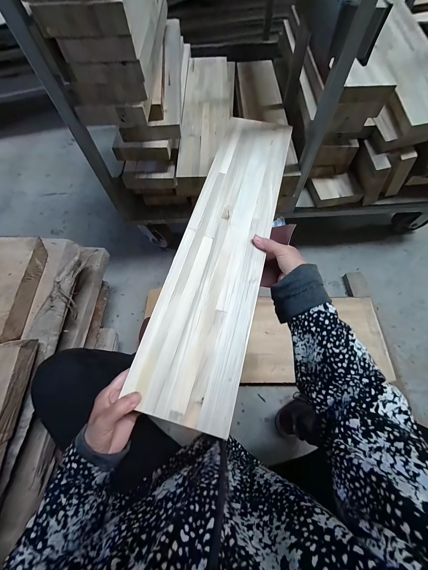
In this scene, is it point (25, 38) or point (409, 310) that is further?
point (409, 310)

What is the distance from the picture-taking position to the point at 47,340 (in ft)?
1.658

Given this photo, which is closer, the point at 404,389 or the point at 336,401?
the point at 336,401

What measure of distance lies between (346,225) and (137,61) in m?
0.942

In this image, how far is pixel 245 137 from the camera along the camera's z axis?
0.523m

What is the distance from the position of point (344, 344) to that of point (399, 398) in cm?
7.7

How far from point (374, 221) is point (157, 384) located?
1.146 m

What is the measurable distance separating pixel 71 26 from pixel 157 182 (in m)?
0.337

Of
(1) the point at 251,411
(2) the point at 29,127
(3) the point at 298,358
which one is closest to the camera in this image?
(3) the point at 298,358

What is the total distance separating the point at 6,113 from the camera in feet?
4.751

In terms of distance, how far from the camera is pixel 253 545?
202mm

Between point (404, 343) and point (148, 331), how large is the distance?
917 mm

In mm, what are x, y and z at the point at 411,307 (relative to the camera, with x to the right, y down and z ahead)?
(744, 86, 866)

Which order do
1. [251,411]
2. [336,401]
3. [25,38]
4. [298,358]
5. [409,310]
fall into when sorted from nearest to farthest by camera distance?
[336,401], [298,358], [25,38], [251,411], [409,310]

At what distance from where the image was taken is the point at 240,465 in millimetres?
334

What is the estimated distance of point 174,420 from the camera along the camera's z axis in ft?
0.949

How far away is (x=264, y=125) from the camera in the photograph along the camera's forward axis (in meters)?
0.545

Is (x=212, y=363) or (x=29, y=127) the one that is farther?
(x=29, y=127)

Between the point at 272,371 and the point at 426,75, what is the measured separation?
0.962 meters

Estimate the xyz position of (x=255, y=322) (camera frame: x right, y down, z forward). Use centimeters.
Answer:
(14.4, 13.0, 80.0)

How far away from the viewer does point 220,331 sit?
336 mm

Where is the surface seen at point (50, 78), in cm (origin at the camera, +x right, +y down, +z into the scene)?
(-32.7, -41.4, 46.1)

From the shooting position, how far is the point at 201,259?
0.388 meters
